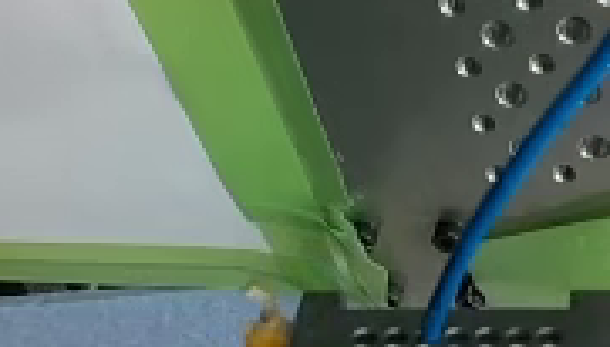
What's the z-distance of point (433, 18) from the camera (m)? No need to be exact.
roughly 0.27 m
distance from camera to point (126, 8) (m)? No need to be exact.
roughly 0.30 m
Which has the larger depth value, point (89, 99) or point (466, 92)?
point (89, 99)
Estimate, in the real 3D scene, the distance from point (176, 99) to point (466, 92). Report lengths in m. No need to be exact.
roughly 0.09 m
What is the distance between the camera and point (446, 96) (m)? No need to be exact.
roughly 0.28 m
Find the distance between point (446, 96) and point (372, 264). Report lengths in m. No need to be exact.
roughly 0.08 m
